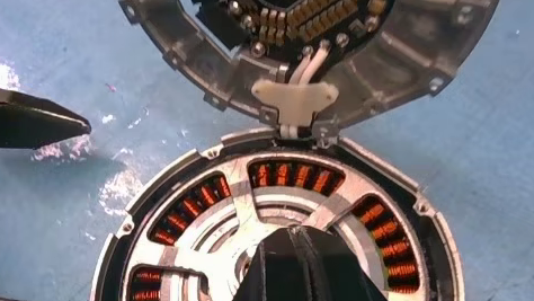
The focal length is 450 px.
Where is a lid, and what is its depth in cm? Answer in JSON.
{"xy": [359, 16], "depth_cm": 10.8}
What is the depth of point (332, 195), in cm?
12.1
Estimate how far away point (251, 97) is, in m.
0.14
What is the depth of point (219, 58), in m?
0.13
